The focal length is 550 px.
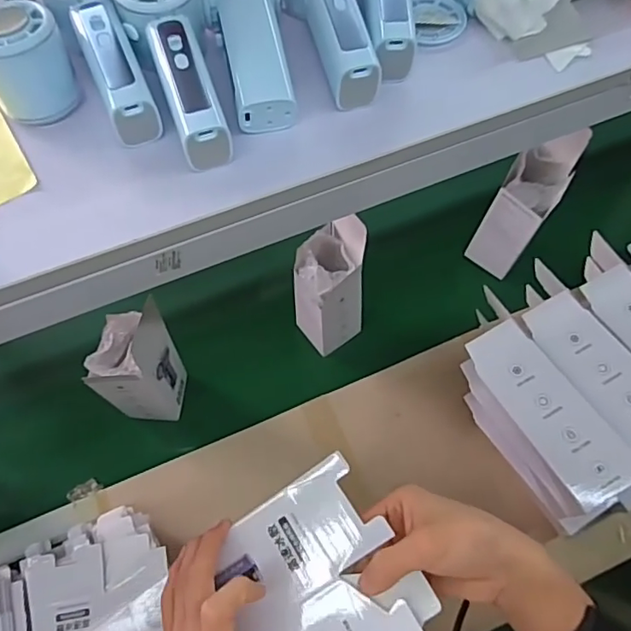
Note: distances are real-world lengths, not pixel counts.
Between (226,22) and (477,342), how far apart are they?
1.298 ft

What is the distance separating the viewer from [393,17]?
1.237ft

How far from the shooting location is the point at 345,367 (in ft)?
3.001

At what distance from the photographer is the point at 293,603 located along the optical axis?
388 mm

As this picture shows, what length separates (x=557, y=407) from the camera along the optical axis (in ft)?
1.813

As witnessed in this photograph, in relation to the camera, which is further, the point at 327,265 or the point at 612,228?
the point at 612,228

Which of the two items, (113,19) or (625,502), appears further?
(625,502)

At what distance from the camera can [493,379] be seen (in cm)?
57.6

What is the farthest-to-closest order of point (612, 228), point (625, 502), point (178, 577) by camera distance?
point (612, 228), point (625, 502), point (178, 577)

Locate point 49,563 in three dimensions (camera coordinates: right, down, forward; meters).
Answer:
(-0.291, 0.271, 0.592)

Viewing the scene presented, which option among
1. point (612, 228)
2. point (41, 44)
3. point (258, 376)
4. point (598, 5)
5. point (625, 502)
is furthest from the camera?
point (612, 228)

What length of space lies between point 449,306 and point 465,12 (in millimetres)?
586

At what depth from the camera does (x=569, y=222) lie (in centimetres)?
99.6

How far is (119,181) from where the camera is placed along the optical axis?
14.81 inches

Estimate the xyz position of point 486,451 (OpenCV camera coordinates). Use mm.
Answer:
(218, 173, 708)

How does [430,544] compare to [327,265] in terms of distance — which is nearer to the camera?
[430,544]

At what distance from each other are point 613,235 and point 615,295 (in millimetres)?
438

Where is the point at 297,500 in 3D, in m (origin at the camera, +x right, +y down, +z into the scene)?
(-0.013, 0.136, 0.403)

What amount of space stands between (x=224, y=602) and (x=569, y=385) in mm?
400

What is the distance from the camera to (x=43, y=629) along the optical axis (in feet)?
1.857

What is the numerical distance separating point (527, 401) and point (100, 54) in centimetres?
48.5

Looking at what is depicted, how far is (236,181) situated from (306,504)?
0.236m

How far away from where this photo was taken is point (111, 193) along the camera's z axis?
0.375 meters
